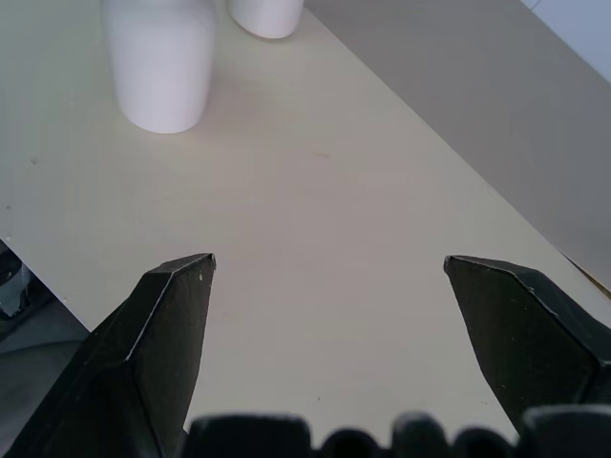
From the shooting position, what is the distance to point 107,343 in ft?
0.198

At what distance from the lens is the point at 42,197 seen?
27.6cm

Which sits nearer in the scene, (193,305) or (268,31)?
(193,305)

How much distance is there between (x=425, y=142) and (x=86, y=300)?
0.382m

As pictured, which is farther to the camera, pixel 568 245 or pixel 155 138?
pixel 568 245

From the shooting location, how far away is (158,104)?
0.306 m

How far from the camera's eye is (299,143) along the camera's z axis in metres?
0.379

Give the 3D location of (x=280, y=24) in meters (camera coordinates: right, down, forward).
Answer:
(-0.023, -0.224, 0.411)

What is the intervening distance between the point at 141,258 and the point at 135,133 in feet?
0.368

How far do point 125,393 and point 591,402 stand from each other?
0.244 feet

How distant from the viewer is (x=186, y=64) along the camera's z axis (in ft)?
0.915

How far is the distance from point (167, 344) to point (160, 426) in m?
0.014

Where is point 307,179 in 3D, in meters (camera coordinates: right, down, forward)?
(0.006, -0.047, 0.366)

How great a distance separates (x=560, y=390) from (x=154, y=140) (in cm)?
33.0

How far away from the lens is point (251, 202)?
335 mm

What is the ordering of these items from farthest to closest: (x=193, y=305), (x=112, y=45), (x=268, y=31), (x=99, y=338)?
(x=268, y=31) > (x=112, y=45) > (x=193, y=305) > (x=99, y=338)

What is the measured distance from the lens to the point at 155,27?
9.64 inches

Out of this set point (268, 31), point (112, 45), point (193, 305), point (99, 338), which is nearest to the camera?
point (99, 338)

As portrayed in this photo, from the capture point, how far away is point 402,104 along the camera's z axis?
45.7 centimetres

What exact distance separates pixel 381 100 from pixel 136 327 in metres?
0.437

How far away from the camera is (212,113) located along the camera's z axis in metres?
0.357

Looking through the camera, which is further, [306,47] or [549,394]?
[306,47]

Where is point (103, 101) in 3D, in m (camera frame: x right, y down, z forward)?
(-0.170, -0.109, 0.321)
